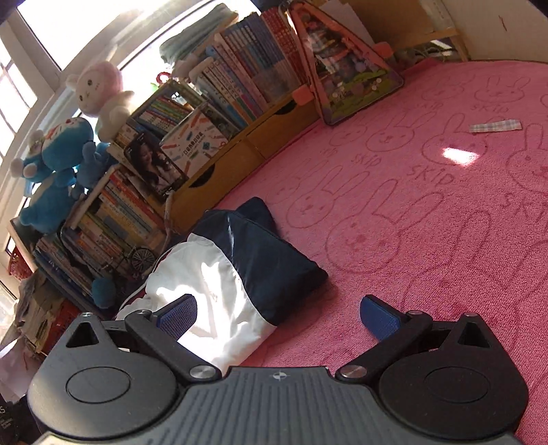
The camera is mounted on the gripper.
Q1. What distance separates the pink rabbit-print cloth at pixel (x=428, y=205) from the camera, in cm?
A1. 17.5 cm.

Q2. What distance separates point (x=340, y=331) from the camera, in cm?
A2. 15.3 cm.

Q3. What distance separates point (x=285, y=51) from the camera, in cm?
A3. 48.1 cm.

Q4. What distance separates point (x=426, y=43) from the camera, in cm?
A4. 36.5 cm.

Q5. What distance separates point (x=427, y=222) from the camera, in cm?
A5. 16.5 cm.

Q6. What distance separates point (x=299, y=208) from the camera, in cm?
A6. 30.2 cm.

